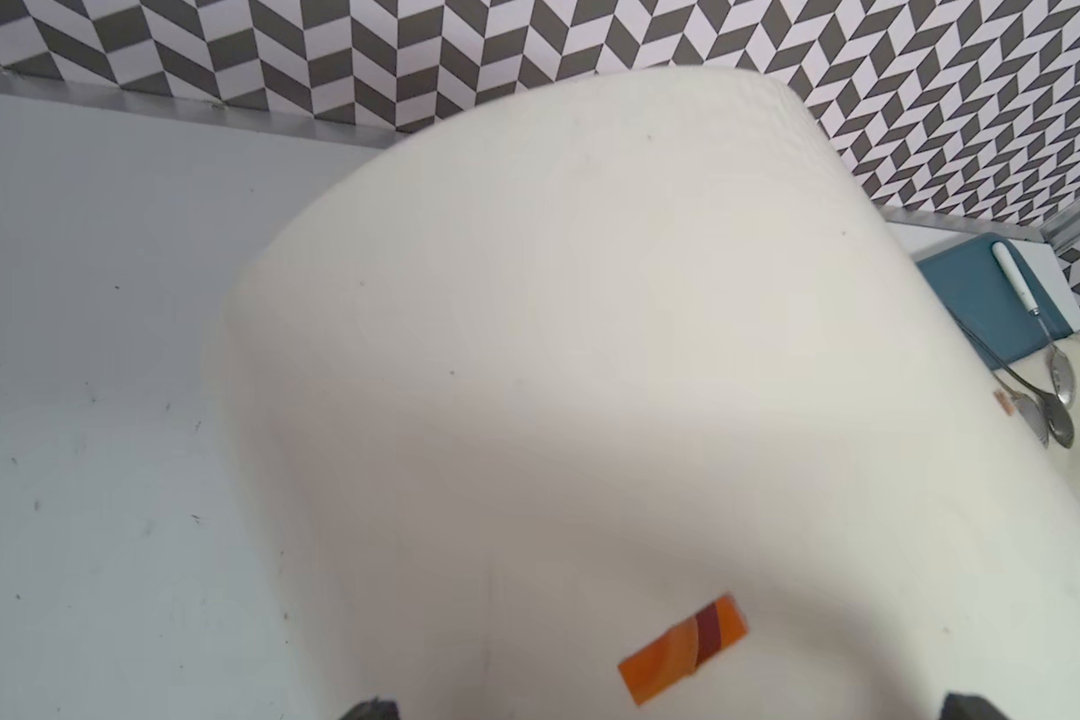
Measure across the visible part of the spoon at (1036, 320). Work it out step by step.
Real size ~ 16.8 cm
Endpoints: (1002, 242), (1073, 401)
Apparent size = sqrt((1073 - 1002)**2 + (401 - 242)**2) = 174 px
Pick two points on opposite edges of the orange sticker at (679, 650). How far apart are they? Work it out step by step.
Real size ~ 2.2 cm
Endpoints: (627, 687), (739, 610)
Apparent size = sqrt((739 - 627)**2 + (687 - 610)**2) = 136 px
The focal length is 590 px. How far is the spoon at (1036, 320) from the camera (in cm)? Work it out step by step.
Distance from the camera = focal length * real size / apparent size = 590 * 16.8 / 174 = 57.0 cm
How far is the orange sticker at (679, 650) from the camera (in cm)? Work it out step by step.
Distance from the camera = focal length * real size / apparent size = 590 * 2.2 / 136 = 9.5 cm
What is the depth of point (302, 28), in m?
0.352
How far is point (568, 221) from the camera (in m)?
0.128
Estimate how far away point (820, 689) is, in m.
0.098
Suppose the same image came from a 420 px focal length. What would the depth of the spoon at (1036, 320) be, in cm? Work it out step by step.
Distance from the camera = focal length * real size / apparent size = 420 * 16.8 / 174 = 40.6 cm
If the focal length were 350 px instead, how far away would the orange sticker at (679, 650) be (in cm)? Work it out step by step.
Distance from the camera = focal length * real size / apparent size = 350 * 2.2 / 136 = 5.7 cm
